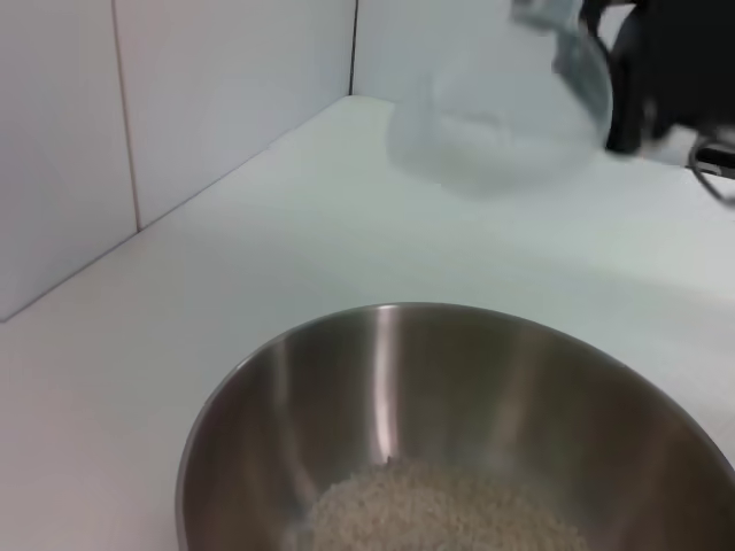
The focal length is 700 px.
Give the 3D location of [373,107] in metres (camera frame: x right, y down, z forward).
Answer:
(0.016, -0.201, 0.823)

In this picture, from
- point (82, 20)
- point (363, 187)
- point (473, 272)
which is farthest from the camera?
point (363, 187)

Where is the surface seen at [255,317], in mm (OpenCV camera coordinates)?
(-72, 27, 484)

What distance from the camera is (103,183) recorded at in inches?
20.00

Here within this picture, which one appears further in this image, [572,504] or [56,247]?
[56,247]

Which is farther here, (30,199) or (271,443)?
(30,199)

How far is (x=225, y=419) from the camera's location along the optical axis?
302 millimetres

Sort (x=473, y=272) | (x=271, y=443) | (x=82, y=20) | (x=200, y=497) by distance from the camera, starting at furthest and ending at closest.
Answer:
(x=473, y=272), (x=82, y=20), (x=271, y=443), (x=200, y=497)

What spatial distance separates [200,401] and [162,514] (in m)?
0.078

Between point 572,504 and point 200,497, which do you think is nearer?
point 200,497

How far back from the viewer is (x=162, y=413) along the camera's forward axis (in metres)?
0.407

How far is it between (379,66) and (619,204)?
32.9cm

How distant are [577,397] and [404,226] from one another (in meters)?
0.276

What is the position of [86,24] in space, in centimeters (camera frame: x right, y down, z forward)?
(-17.3, -16.2, 44.9)

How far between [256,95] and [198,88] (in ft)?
0.311

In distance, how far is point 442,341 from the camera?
1.213 ft

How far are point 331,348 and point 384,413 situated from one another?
52 millimetres

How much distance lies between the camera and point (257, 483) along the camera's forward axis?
1.077 ft

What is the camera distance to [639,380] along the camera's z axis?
1.094 ft

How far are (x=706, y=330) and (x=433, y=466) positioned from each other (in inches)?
10.04

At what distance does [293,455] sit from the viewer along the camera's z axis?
13.65 inches

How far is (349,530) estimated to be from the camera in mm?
345

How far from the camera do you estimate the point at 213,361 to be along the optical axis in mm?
445
